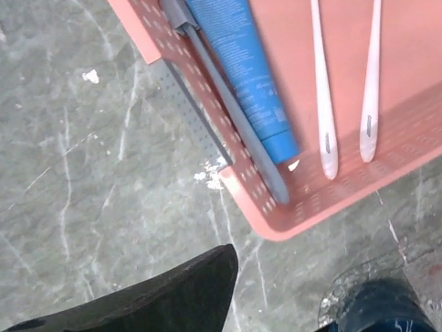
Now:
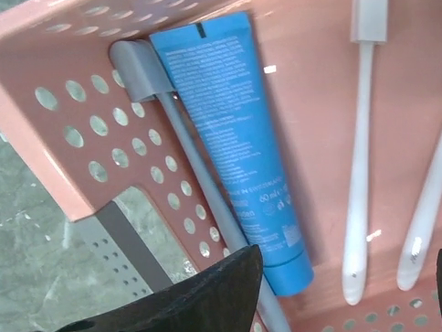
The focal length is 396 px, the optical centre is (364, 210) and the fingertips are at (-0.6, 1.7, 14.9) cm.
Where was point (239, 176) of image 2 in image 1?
[242, 72]
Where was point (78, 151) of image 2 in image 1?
[149, 27]
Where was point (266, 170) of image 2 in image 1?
[258, 67]
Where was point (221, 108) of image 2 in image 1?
[227, 30]
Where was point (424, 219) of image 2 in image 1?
[370, 104]
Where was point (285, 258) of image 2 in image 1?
[277, 130]
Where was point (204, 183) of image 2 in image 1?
[218, 82]
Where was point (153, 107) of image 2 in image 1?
[183, 38]
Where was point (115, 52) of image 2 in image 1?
out of view
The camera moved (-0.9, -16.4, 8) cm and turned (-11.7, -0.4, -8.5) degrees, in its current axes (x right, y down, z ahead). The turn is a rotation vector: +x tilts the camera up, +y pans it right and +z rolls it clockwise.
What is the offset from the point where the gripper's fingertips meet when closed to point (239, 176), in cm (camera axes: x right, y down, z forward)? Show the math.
Same point in image 1: (242, 72)
Lens distortion: small
Corrected for the turn = (242, 72) rotated by (11.7, 0.4, 8.5) degrees = (263, -45)
Disparity in y = -45 - 176 = -221 px
Pixels from centre = -45 - 210 = -255 px
Depth = (focal length * move down - pixels from centre * move ahead) / disparity = (396 * (-16.4) - (-255) * 8) / (-221) = (-6494.4 - (-2040)) / (-221) = -4454.4 / (-221) = 20.2 cm
Right of the camera = (x - centre x) * depth / focal length = (239 - 364) * 20.2 / 396 = -6.4 cm
Down from the camera = (y - centre y) * depth / focal length = (176 - 210) * 20.2 / 396 = -1.7 cm
Offset = (right, down, depth) - fingertips = (-6.4, -1.7, 20.2) - (-0.6, 1.7, 14.9) = (-5.8, -3.4, 5.3) cm
Between the fingers? no
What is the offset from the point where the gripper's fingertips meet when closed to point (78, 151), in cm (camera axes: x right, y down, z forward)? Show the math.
Same point in image 1: (149, 27)
Lens distortion: small
Corrected for the turn = (149, 27) rotated by (11.7, 0.4, 8.5) degrees = (163, -118)
Disparity in y = -118 - 151 = -269 px
Pixels from centre = -118 - 210 = -328 px
Depth = (focal length * move down - pixels from centre * move ahead) / disparity = (396 * (-16.4) - (-328) * 8) / (-269) = (-6494.4 - (-2624)) / (-269) = -3870.4 / (-269) = 14.4 cm
Right of the camera = (x - centre x) * depth / focal length = (78 - 364) * 14.4 / 396 = -10.4 cm
Down from the camera = (y - centre y) * depth / focal length = (151 - 210) * 14.4 / 396 = -2.1 cm
Offset = (right, down, depth) - fingertips = (-10.4, -2.1, 14.4) - (-0.6, 1.7, 14.9) = (-9.8, -3.8, -0.5) cm
Between the fingers? no
